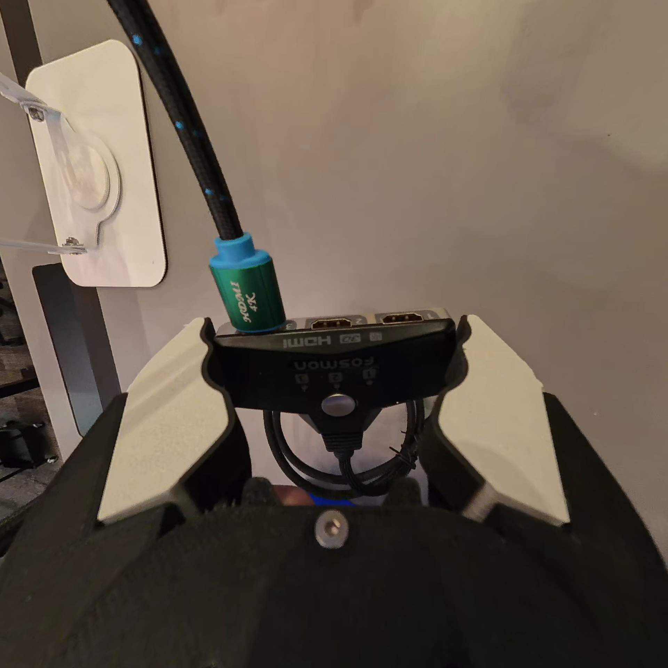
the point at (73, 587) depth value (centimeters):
4.5
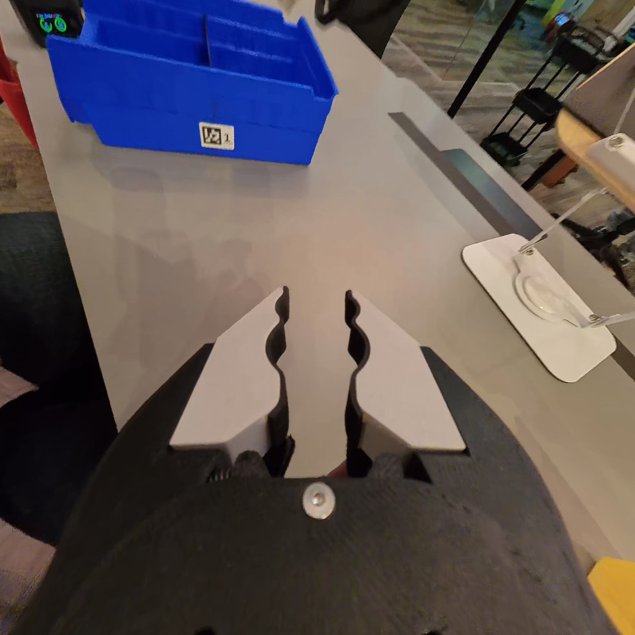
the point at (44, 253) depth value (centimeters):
27.5
